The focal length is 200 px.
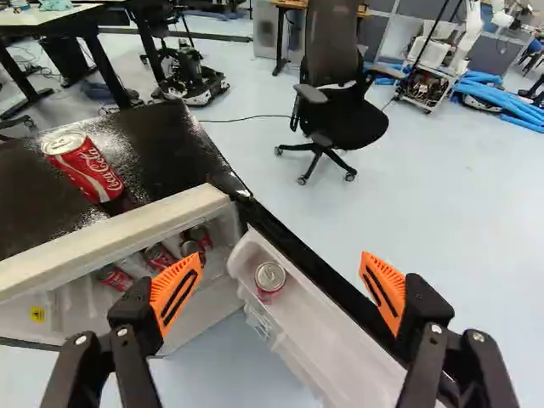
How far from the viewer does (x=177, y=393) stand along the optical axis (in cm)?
78.0

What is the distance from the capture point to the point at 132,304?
115 mm

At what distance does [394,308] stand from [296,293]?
0.995ft

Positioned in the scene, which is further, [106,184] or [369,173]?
[369,173]

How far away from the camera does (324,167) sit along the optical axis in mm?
1653

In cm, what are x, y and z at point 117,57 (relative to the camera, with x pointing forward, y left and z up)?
(269.0, 222.2, 213.2)

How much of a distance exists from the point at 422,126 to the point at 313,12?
1.776 meters

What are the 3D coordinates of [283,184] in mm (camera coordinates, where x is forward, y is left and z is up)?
(1519, -24, 210)

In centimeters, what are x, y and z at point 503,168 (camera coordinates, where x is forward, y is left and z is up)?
(181.7, -206.0, 41.1)

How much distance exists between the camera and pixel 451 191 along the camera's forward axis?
157.2cm

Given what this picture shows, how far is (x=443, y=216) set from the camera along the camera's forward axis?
141.7cm

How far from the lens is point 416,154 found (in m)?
1.822

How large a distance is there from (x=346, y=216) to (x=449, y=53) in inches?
84.48

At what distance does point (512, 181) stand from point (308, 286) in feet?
8.103

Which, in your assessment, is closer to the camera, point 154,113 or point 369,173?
point 154,113

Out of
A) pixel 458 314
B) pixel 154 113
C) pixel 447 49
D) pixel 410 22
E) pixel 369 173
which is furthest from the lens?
pixel 410 22

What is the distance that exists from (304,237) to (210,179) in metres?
0.947

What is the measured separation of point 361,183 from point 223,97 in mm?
1804

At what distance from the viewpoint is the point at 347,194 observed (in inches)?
58.46

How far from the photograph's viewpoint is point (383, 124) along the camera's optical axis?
4.064 feet

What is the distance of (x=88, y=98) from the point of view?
80.80 inches

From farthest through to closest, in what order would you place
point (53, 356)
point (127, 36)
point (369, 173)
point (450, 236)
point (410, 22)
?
point (127, 36) > point (410, 22) > point (369, 173) > point (450, 236) > point (53, 356)

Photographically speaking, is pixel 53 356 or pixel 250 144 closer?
pixel 53 356
